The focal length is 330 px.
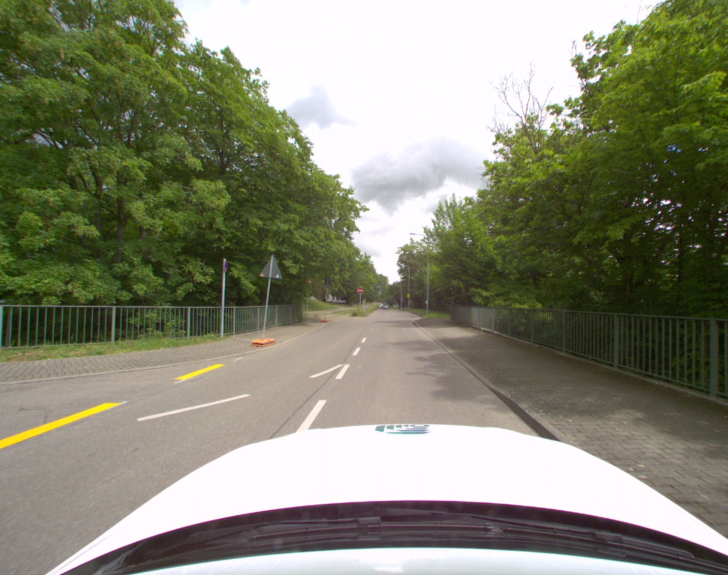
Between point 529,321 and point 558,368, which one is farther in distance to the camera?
point 529,321

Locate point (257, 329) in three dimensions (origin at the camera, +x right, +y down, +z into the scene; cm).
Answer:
(-473, 191, 1555)

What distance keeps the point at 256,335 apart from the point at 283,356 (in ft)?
16.3

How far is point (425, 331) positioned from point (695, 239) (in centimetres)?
1177

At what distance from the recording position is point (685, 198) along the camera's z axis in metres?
5.14

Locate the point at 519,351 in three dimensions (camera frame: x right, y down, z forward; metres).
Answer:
(4.45, 1.81, 9.11)

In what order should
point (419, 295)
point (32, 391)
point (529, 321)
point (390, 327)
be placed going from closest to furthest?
point (32, 391), point (529, 321), point (390, 327), point (419, 295)

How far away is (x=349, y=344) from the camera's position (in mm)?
12105

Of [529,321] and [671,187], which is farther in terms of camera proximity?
[529,321]

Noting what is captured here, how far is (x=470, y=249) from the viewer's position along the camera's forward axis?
746 inches

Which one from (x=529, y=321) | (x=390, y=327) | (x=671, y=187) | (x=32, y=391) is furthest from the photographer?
(x=390, y=327)

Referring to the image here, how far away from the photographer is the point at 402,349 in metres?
10.4

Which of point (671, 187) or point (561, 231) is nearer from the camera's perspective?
point (671, 187)

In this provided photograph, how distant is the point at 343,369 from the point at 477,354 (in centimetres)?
387

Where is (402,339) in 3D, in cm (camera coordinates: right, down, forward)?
(157, 206, 1308)

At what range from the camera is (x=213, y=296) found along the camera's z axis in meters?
18.6

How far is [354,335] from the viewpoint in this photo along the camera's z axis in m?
15.4

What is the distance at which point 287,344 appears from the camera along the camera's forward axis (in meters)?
12.0

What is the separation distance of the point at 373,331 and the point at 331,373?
979 cm

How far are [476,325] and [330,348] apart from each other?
29.6 feet

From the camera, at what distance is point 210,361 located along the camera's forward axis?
8679 mm

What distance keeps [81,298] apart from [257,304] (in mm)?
7748

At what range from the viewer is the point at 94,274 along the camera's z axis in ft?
36.9
